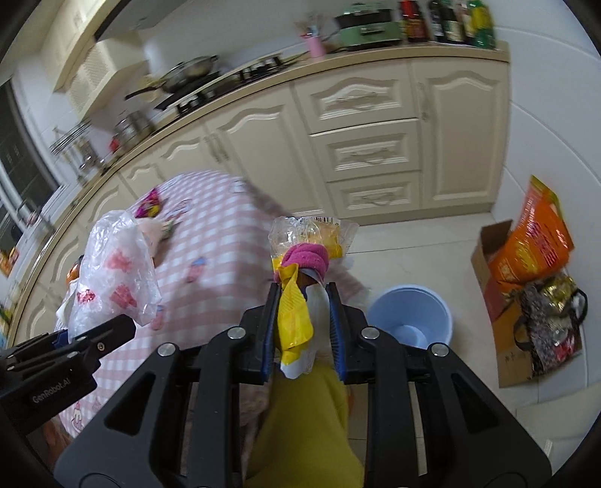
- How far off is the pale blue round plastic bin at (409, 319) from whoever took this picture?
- 26.8 inches
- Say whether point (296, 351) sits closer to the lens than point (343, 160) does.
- Yes
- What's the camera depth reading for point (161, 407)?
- 1.6 inches
